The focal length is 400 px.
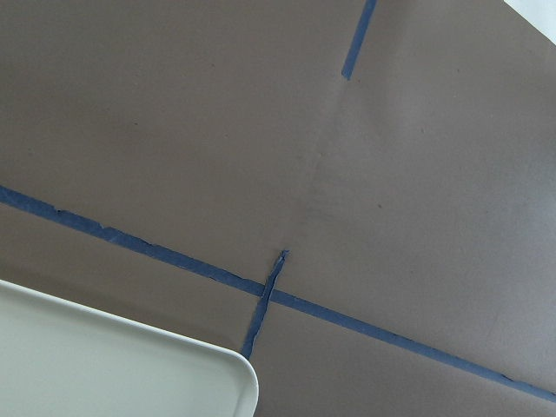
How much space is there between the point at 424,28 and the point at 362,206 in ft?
0.65

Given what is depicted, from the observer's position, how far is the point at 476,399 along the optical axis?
16.18 inches

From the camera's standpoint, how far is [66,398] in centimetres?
26.7

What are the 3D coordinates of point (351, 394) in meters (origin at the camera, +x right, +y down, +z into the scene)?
(0.064, 0.162, 0.354)

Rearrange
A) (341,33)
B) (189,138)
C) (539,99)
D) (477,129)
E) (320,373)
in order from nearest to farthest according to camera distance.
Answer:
(189,138)
(320,373)
(341,33)
(477,129)
(539,99)

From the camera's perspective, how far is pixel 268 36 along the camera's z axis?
1.122ft

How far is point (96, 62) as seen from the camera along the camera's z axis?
0.947 feet

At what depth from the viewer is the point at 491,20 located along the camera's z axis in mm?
450

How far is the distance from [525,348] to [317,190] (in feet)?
1.00

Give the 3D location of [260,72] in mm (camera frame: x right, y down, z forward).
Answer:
(-15, -115, 337)

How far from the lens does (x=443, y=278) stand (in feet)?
1.32

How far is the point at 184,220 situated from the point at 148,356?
101 mm

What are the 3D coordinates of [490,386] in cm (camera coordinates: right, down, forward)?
(22.1, 18.3, 42.0)

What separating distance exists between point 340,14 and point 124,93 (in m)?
0.21

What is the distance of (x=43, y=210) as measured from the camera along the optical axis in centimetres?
27.0

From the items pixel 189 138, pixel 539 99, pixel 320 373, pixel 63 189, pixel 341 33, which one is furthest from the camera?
pixel 539 99

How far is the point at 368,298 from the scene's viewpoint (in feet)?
1.20

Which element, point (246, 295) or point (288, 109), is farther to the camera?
point (288, 109)

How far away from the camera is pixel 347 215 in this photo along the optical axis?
1.191 ft

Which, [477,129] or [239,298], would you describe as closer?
[239,298]

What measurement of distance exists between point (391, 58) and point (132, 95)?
0.24 m

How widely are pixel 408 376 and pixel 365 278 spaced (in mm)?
105
